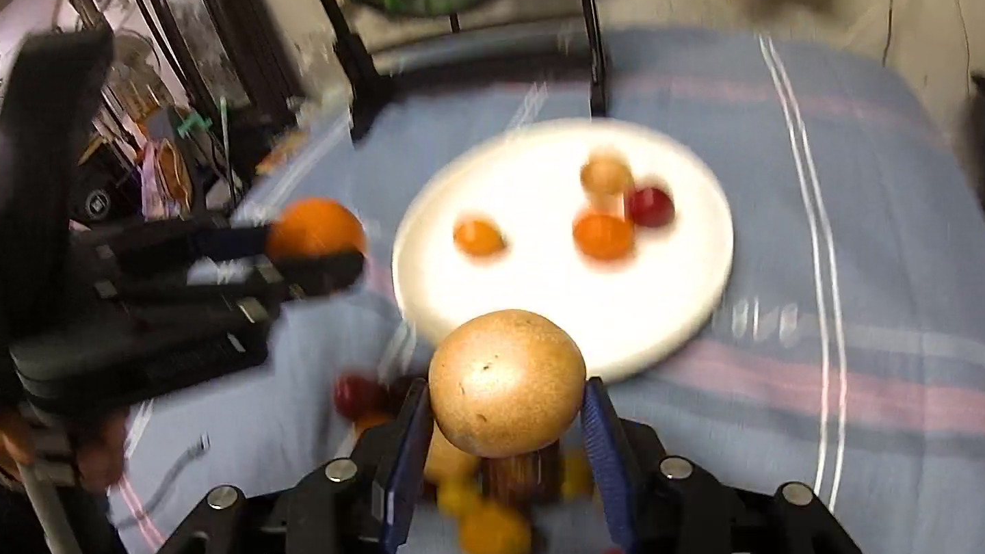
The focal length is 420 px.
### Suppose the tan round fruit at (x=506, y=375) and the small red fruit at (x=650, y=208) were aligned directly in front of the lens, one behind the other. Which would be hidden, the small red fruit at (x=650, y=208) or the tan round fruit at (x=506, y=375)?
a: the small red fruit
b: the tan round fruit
a: the small red fruit

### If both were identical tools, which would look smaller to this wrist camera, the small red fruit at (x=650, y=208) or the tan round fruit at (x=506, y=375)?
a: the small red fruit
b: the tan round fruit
a: the small red fruit

